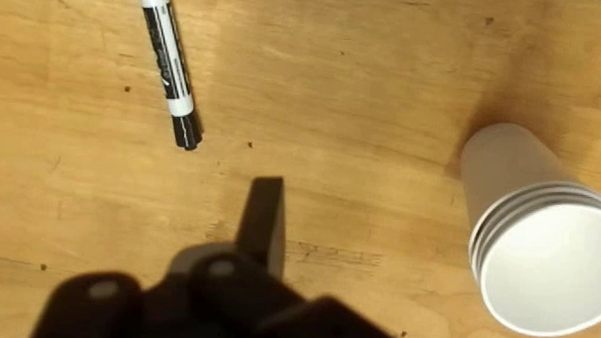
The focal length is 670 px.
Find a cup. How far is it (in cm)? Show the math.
Position in the image: (552, 239)
Edge pixels: (479, 288), (583, 184)
Span in pixels = sqrt((583 - 479)**2 + (288 - 184)**2) = 147 px
Actual span ~ 8.1 cm
Distance from the camera = focal length * actual span / span in pixels = 670 * 8.1 / 147 = 36.9 cm
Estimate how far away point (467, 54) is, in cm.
45.4
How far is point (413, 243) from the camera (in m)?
0.514
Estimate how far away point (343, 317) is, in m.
0.095
